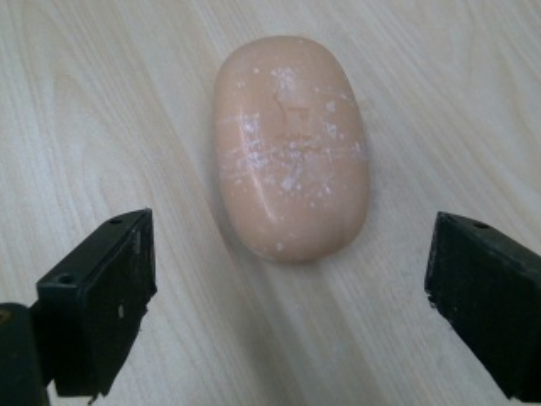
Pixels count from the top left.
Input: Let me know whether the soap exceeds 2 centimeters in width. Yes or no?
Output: Yes
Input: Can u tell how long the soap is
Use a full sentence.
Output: From one end to the other, the soap is roughly 9.1 centimeters.
